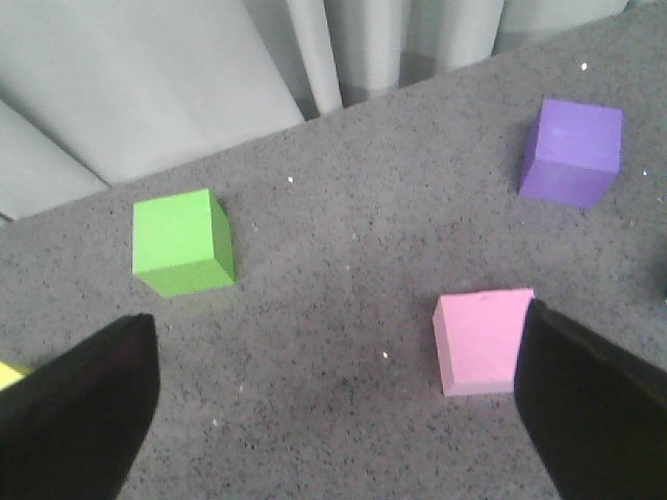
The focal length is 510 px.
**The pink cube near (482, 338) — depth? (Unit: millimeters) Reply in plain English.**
Along the camera's viewing axis, the pink cube near (482, 338) is 332 millimeters out.

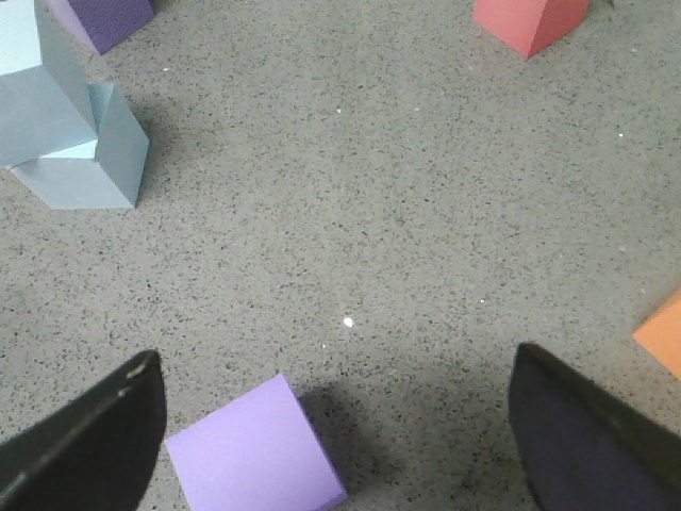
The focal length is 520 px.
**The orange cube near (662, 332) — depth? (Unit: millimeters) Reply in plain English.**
Along the camera's viewing axis, the orange cube near (662, 332) is 284 millimeters out.

